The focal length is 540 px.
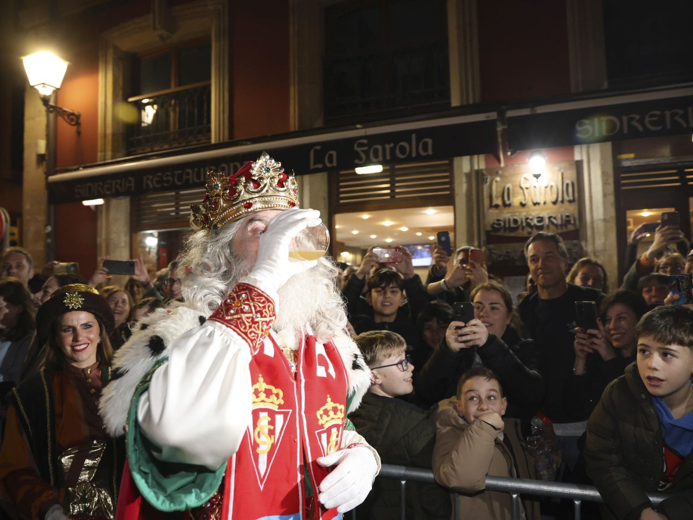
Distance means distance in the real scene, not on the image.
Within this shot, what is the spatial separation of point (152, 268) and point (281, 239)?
27.7 feet

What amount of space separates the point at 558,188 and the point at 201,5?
6327 millimetres

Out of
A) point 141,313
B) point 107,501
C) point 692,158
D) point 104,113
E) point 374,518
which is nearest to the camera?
point 107,501

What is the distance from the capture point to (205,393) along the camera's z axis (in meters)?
1.15

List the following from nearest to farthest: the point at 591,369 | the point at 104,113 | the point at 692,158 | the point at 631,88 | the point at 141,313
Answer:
the point at 591,369 → the point at 141,313 → the point at 631,88 → the point at 692,158 → the point at 104,113

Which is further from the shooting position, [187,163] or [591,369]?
[187,163]

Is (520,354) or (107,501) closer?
(107,501)

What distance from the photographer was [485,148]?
17.3ft

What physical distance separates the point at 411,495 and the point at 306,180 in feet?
18.4

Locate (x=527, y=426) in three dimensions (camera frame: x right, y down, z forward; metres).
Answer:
(1.05, 0.97, 3.12)

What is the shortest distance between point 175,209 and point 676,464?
7935 millimetres

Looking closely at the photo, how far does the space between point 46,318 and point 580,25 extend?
21.6ft

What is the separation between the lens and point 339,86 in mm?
7991

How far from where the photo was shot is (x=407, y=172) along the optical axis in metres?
7.35

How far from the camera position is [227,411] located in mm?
1156

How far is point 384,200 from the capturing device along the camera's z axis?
751 cm

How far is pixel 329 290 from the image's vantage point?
187 centimetres

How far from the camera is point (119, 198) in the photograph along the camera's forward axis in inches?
360

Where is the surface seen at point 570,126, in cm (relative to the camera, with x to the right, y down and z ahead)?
(203, -122, 488)

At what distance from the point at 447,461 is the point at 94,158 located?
8.94m

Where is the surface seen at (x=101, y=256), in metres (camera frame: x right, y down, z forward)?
(-4.17, -0.06, 9.08)

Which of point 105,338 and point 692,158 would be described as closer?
point 105,338

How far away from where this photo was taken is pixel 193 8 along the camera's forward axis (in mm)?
8752
